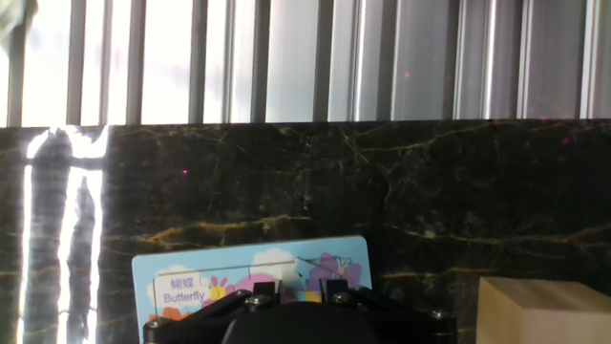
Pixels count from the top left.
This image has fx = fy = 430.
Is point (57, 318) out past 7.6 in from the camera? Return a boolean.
True
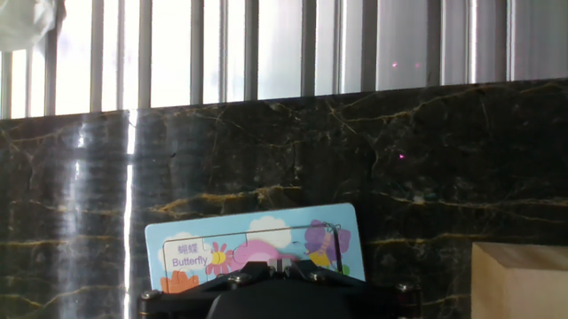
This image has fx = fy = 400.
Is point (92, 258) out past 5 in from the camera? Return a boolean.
True
